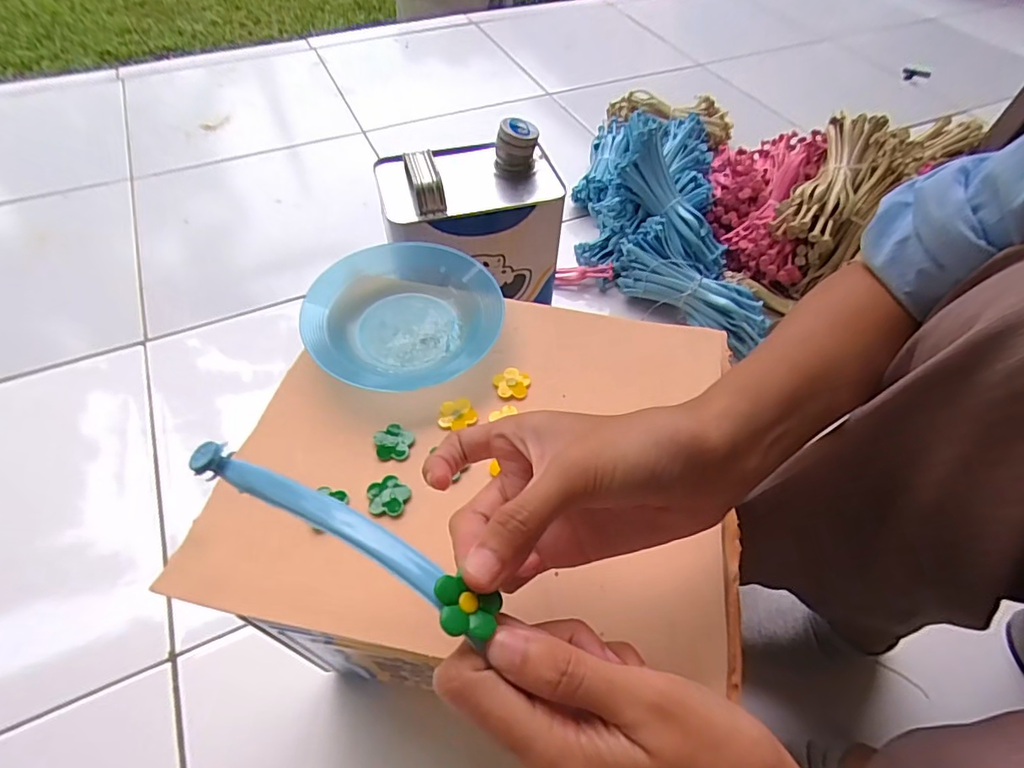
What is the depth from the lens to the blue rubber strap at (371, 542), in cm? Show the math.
Opposite edges: (195, 449), (495, 627)
Physical span across the view ≈ 12.4 cm
Span in the image = √((495 - 195)² + (627 - 449)²) = 349 px
Focal length ≈ 530 px
Depth = focal length × physical span / span in the image = 530 × 12.4 / 349 = 18.8 cm
